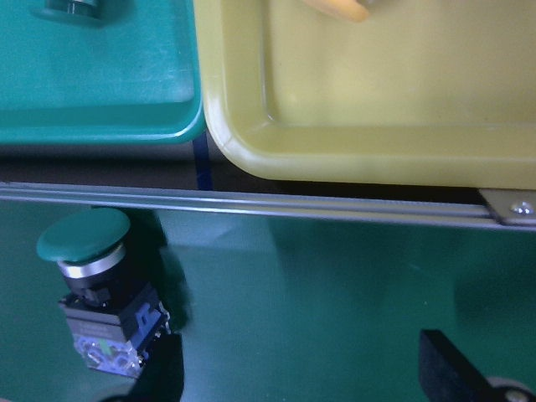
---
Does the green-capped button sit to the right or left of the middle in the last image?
left
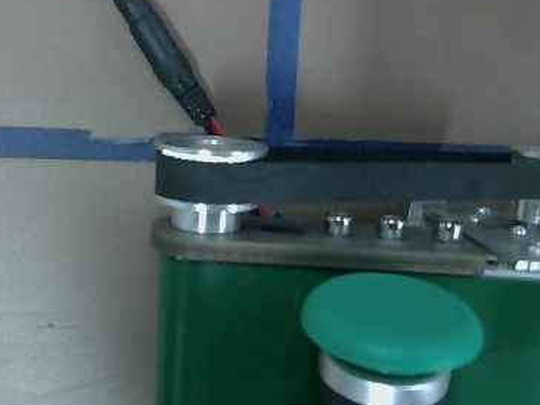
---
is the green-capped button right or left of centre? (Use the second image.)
right
